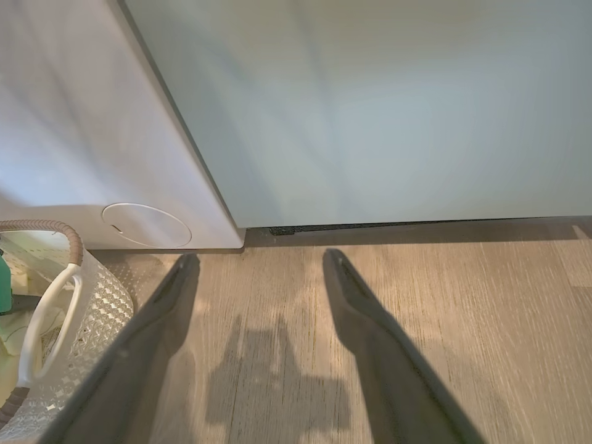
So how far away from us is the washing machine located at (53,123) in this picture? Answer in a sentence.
The washing machine located at (53,123) lies at roughly 22.2cm from the camera.
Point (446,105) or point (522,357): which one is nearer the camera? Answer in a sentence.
Of point (446,105) and point (522,357), the one in front from the camera's view is point (446,105).
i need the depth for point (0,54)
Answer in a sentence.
The range from the camera to point (0,54) is 17.1cm.
